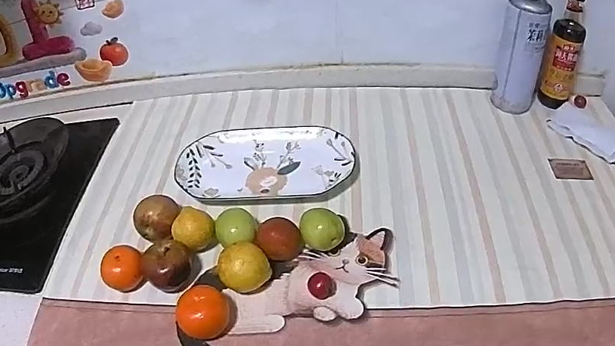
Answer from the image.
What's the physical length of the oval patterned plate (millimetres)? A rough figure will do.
280 mm
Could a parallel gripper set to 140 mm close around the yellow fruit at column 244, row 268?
yes
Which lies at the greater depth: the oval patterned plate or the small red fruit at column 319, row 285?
the oval patterned plate
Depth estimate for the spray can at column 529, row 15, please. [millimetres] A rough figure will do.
653 mm
